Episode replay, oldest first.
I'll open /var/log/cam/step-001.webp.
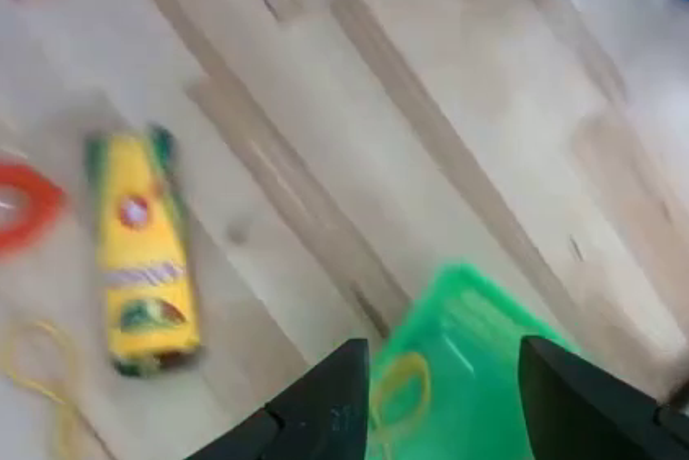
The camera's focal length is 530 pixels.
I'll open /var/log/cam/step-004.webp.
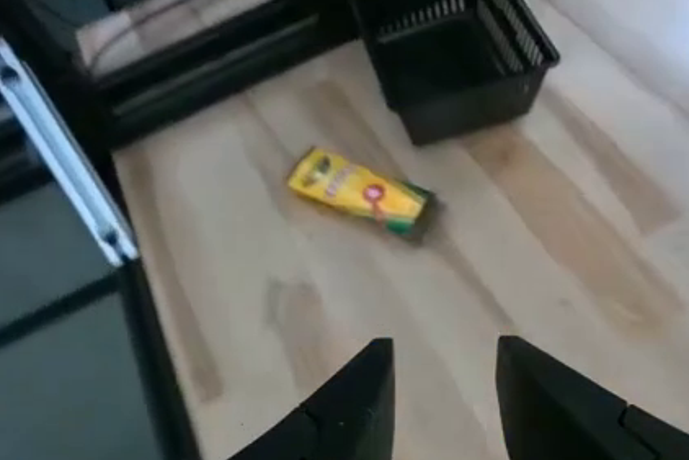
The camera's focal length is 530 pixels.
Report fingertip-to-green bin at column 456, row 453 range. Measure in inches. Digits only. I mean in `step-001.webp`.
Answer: 6.9
